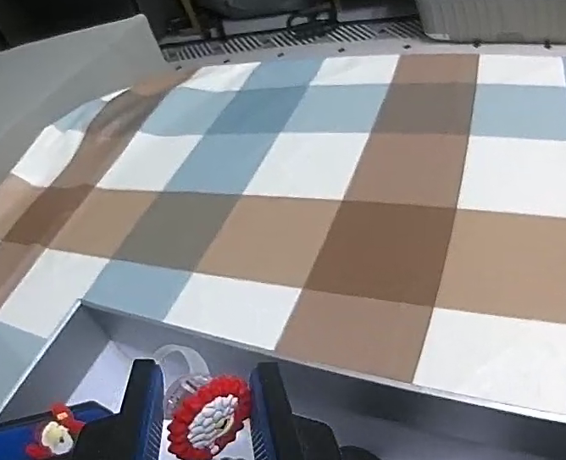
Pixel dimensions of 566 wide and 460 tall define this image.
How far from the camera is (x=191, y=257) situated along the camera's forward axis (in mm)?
287

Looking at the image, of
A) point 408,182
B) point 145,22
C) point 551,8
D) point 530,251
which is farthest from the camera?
point 551,8

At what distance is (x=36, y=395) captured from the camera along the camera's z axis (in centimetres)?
16.8

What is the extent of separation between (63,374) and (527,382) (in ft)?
0.582

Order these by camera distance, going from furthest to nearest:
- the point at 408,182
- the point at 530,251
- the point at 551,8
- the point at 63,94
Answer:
the point at 551,8 > the point at 63,94 > the point at 408,182 > the point at 530,251

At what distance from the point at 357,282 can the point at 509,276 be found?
2.82 inches

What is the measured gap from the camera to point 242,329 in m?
0.240

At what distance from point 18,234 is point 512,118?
0.355 m

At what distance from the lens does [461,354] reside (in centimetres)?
19.9

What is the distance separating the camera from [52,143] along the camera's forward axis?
0.431m

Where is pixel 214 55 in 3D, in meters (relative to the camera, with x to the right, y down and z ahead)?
(-0.220, -0.594, 1.698)

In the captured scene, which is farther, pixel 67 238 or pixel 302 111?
pixel 302 111

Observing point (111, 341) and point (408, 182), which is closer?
point (111, 341)

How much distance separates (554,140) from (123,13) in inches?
74.90

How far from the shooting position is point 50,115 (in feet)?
1.457

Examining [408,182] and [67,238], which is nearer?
[408,182]

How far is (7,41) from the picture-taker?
2.213 metres

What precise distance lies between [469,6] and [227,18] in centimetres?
97.6

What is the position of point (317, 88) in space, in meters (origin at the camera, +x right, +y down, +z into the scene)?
(0.028, -0.107, 0.387)

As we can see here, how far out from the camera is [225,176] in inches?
13.18

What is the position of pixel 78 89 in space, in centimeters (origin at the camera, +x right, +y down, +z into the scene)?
(-19.6, -13.9, 46.8)

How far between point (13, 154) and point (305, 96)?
0.258 meters

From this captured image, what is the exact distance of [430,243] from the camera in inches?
9.71
